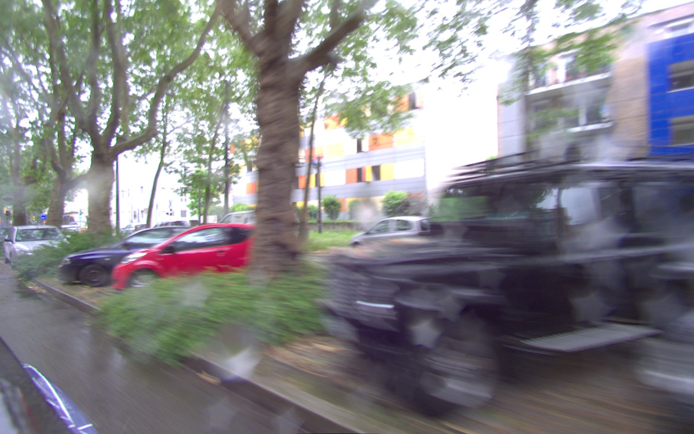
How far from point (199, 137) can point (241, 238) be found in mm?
22098

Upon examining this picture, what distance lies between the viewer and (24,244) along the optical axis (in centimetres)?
1259

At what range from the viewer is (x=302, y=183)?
39142mm

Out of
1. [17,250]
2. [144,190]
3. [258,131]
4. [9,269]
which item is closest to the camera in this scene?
[258,131]

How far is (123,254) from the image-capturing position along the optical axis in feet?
23.9

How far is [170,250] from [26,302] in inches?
364

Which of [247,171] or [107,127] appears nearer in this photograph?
[107,127]

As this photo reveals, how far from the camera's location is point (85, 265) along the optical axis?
8.67 m

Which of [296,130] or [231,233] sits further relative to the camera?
[231,233]

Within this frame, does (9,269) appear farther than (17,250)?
Yes

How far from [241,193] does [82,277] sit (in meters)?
39.5

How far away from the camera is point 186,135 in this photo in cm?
3142

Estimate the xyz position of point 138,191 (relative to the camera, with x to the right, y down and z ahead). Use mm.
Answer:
(-33589, -3955, 59699)

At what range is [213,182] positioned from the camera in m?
24.4

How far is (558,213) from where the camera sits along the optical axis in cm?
271

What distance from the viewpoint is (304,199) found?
39322mm

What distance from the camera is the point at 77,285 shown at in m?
7.49

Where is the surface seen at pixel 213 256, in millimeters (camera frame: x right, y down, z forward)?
(-2736, 839, 7666)

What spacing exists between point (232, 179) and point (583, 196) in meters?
24.1

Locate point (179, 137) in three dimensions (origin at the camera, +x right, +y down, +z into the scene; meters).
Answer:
(-14.09, -6.57, 31.25)

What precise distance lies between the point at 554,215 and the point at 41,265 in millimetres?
12812

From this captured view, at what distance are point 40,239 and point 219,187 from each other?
11.2 metres

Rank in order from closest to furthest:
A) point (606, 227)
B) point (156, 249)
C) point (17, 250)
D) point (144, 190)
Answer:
1. point (606, 227)
2. point (156, 249)
3. point (17, 250)
4. point (144, 190)
